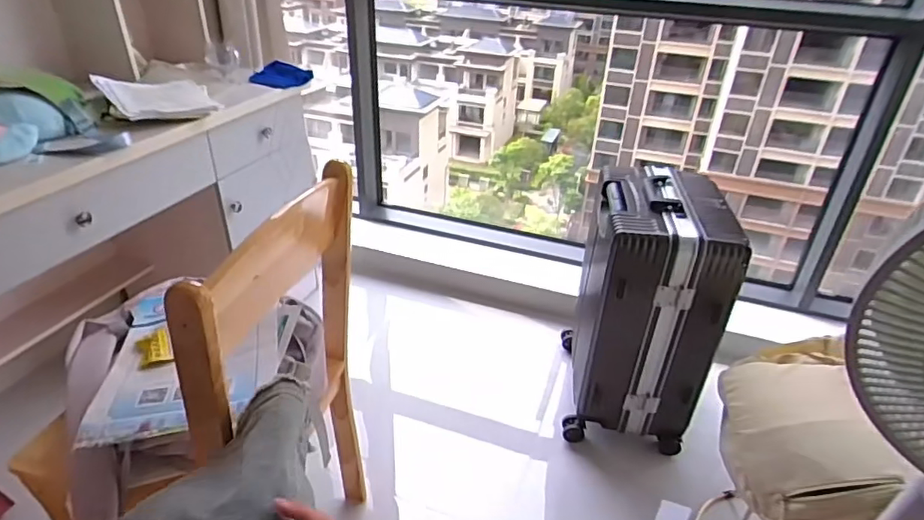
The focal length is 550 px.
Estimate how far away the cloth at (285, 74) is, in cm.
162.7
